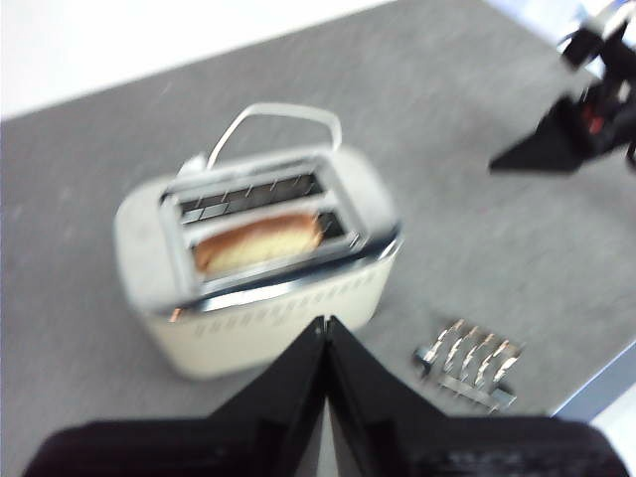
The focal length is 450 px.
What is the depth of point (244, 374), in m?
0.51
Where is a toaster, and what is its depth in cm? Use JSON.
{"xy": [231, 320], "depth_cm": 37.5}
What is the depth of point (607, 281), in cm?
61.7
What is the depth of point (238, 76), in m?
0.80
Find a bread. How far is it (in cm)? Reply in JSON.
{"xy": [290, 234], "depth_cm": 38.2}
